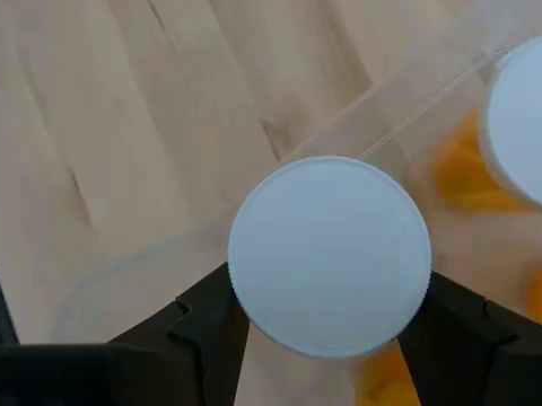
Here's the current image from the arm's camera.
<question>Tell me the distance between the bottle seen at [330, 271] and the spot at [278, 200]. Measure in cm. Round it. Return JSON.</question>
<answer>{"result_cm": 2}</answer>
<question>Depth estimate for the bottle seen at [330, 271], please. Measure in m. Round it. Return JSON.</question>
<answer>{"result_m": 0.08}</answer>
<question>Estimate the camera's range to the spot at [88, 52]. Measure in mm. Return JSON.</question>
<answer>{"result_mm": 185}</answer>
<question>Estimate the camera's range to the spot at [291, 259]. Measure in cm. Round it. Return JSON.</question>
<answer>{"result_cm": 8}</answer>
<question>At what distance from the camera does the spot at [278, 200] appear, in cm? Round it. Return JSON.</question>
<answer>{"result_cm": 8}</answer>
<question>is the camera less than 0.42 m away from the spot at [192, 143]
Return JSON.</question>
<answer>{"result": true}</answer>
